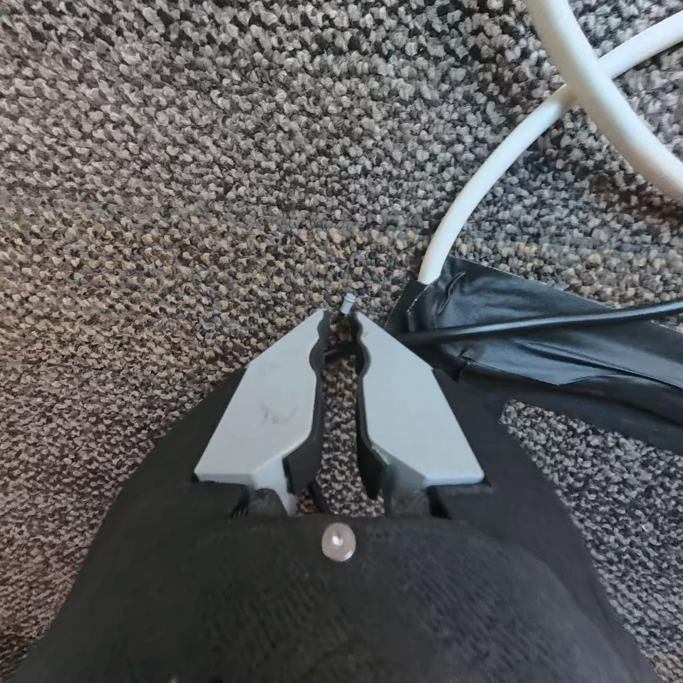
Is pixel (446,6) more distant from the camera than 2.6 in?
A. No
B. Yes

B. Yes

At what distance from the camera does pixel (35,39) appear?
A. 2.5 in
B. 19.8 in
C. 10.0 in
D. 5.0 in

D. 5.0 in

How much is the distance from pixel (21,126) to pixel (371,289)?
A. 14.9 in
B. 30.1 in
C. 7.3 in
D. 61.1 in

C. 7.3 in

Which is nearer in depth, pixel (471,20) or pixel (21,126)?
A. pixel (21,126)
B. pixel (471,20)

B. pixel (471,20)

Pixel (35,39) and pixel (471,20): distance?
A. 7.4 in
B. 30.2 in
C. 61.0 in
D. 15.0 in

A. 7.4 in

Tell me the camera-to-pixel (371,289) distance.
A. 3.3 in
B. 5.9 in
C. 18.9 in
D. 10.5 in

B. 5.9 in

